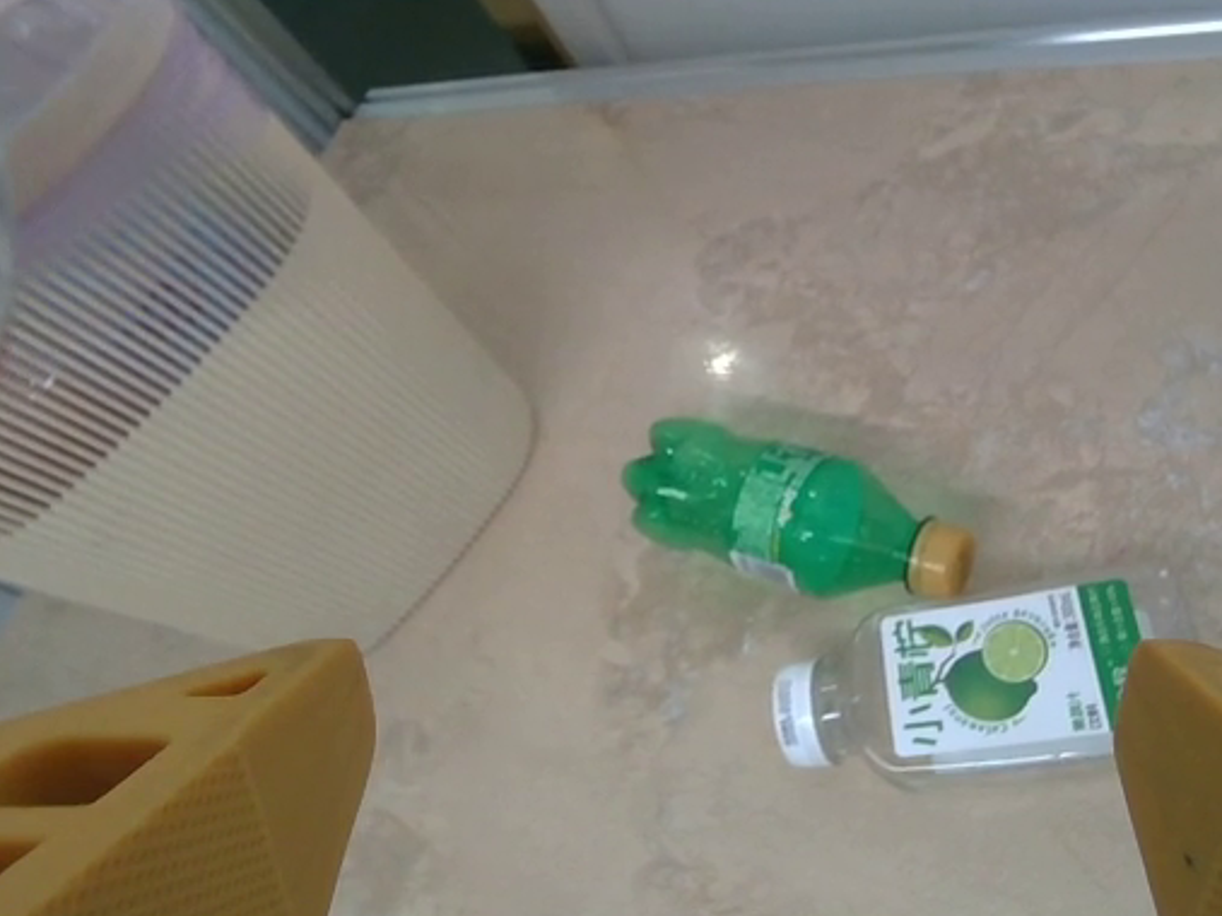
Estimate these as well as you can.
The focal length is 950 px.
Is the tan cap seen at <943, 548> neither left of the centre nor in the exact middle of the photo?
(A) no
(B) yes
B
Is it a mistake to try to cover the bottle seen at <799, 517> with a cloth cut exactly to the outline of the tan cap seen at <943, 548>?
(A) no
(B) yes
B
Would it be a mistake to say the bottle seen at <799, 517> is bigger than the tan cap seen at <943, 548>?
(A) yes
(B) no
B
